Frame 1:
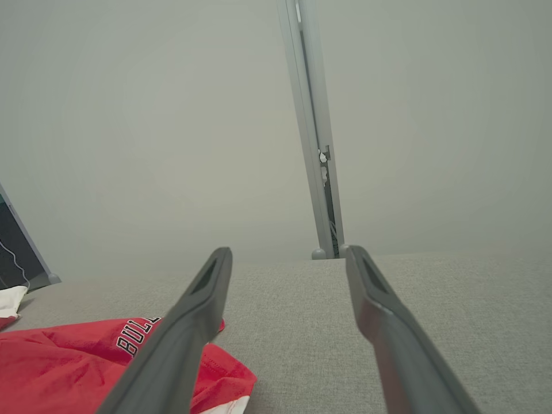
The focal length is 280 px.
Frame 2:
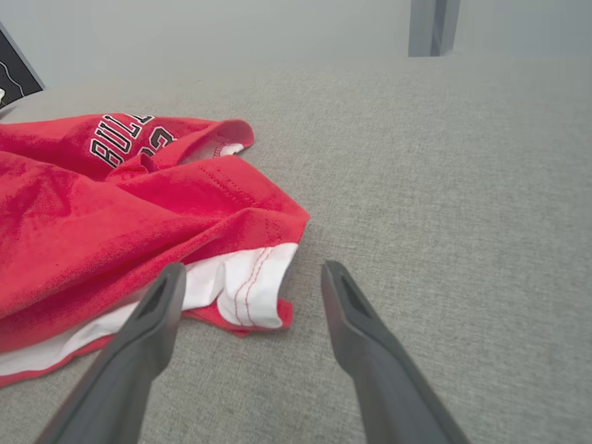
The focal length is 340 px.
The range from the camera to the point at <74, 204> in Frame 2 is fifteen centimetres.
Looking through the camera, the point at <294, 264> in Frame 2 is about sixteen centimetres away.
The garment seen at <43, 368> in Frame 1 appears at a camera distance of twenty-two centimetres.
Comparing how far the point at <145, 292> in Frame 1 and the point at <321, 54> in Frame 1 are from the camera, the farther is the point at <321, 54> in Frame 1.
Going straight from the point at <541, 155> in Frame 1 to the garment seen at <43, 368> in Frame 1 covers eighty-five centimetres.
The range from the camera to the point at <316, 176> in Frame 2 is twenty-one centimetres.
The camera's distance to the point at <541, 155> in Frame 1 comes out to fifty-six centimetres.
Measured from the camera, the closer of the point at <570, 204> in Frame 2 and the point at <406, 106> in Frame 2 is the point at <570, 204> in Frame 2.
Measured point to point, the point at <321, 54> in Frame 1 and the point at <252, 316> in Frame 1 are fifty-four centimetres apart.
